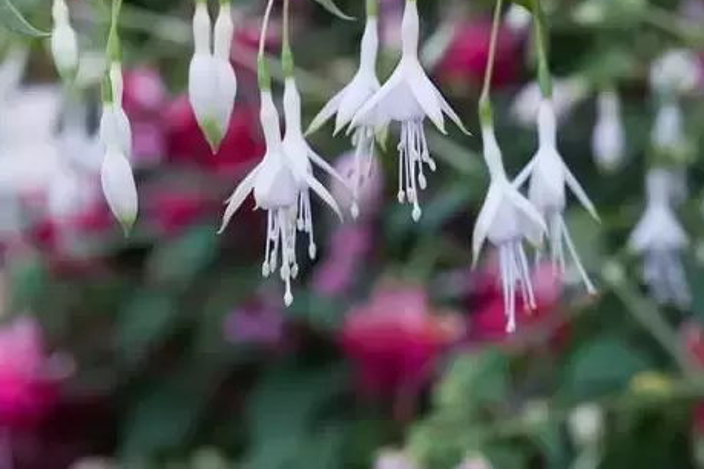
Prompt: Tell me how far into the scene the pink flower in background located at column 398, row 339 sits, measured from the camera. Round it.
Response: 91 cm

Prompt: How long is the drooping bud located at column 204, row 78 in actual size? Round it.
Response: 3 cm

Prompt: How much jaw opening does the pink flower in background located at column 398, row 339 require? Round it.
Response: 4 cm

